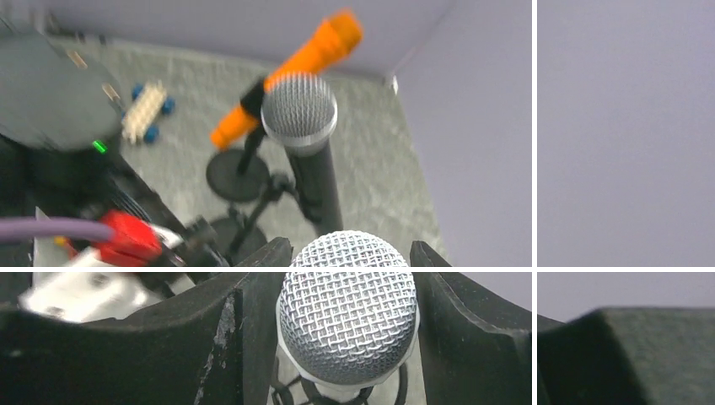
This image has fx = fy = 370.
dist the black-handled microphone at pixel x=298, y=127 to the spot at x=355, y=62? About 71.3 cm.
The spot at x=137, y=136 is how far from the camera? About 58.2 cm.
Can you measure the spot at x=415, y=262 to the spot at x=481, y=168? About 66.1 cm.
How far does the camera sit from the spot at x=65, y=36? About 61.2 cm.
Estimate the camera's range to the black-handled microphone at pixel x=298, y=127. About 25.0 cm.
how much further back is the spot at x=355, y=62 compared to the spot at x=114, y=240 About 73.8 cm.
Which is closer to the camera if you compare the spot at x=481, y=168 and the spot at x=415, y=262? The spot at x=415, y=262.
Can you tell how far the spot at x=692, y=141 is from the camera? About 46.8 cm.
